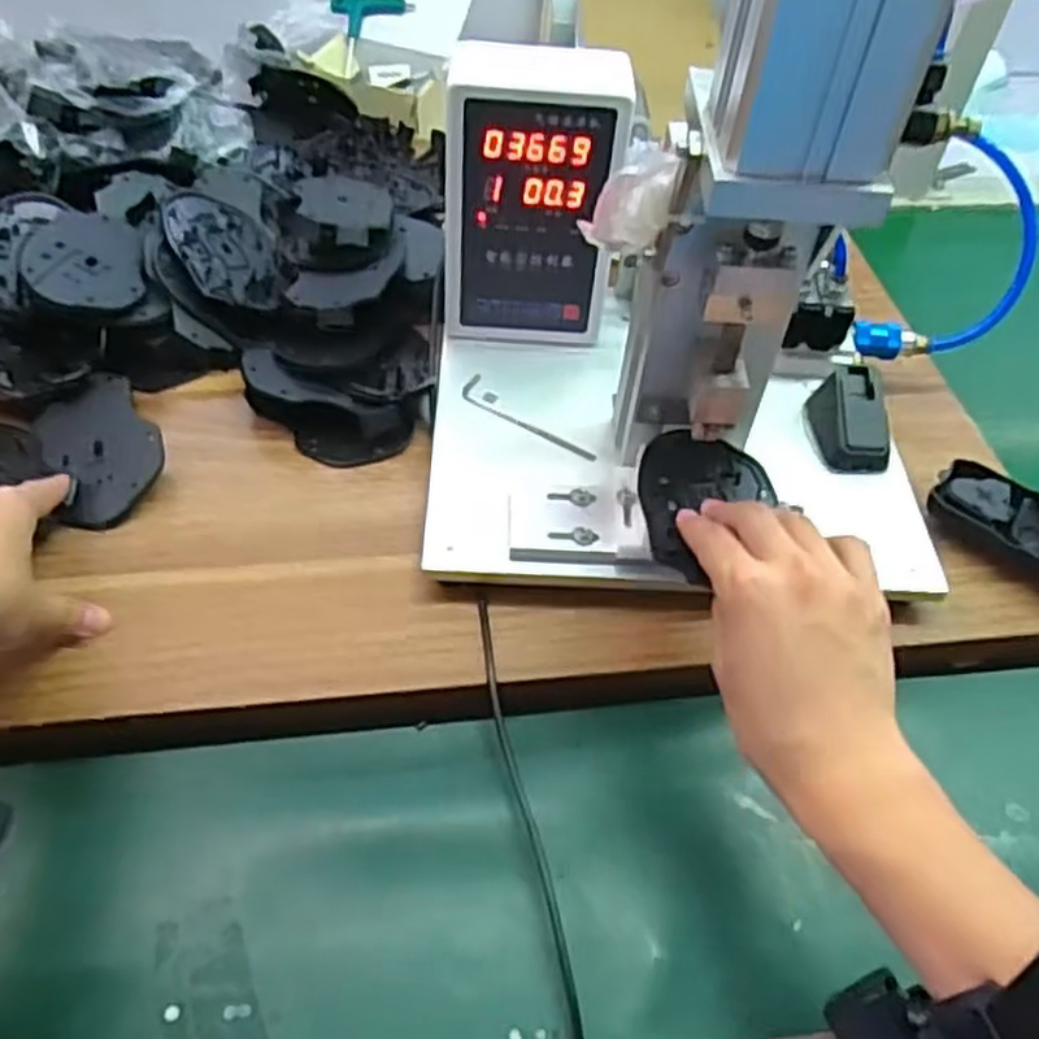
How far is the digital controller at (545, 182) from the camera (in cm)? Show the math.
Edge pixels: (544, 45), (526, 343)
Physical span ≈ 19.1 cm
Span in the image = √((544 − 526)² + (343 − 45)²) = 299 px
Focal length ≈ 930 px
Depth = focal length × physical span / span in the image = 930 × 19.1 / 299 = 59.4 cm
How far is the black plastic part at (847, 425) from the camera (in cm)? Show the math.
Edge pixels: (847, 365), (847, 473)
Physical span ≈ 6.9 cm
Span in the image = 473 − 365 = 108 px
Depth = focal length × physical span / span in the image = 930 × 6.9 / 108 = 59.4 cm
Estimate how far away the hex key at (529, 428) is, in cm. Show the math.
Edge pixels: (471, 377), (594, 462)
Physical span ≈ 9.7 cm
Span in the image = √((594 − 471)² + (462 − 377)²) = 150 px
Depth = focal length × physical span / span in the image = 930 × 9.7 / 150 = 60.1 cm
